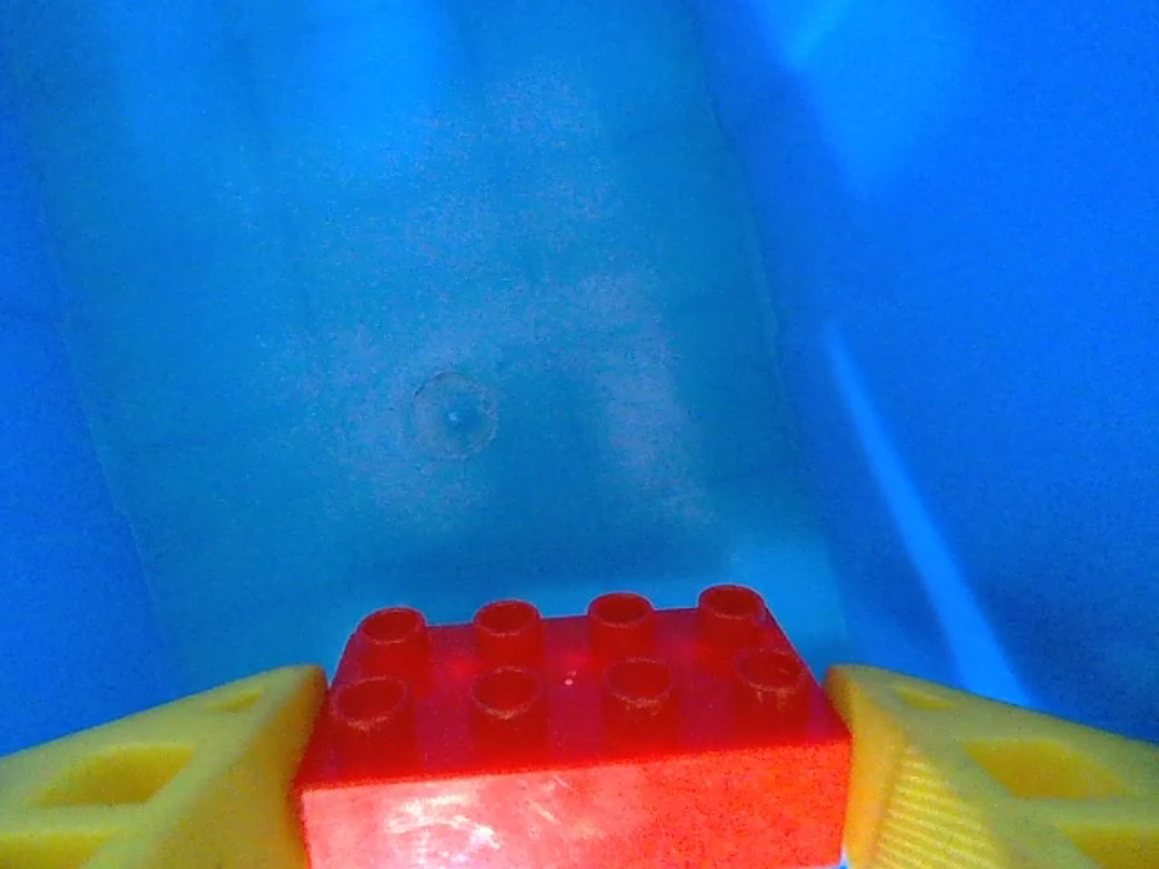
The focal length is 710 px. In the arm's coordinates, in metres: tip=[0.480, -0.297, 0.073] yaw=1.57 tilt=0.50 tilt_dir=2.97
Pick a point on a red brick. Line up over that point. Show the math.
Red brick: at (580, 779)
Where the gripper would land: (575, 705)
Error right in the image ≈ 0.000 m
Error up in the image ≈ -0.003 m
Image right, in the arm's axes = (cos(yaw), sin(yaw)) = (cos(1.57), sin(1.57)) = (0.001, 1.000)
Image up, in the arm's axes = (-sin(yaw), cos(yaw)) = (-1.000, 0.001)
Move = error right · image right + error up · image up = 0.000 · (0.001, 1.000) + (-0.003) · (-1.000, 0.001) = (0.003, 0.000) m
Target = tip + move = (0.480, -0.297) + (0.003, 0.000) = (0.483, -0.297) m
Distance to move = √(0.003² + 0.000²) = 0.003 m
Already lined up (within 0.02 m)? 0.003 < 0.02, so yes
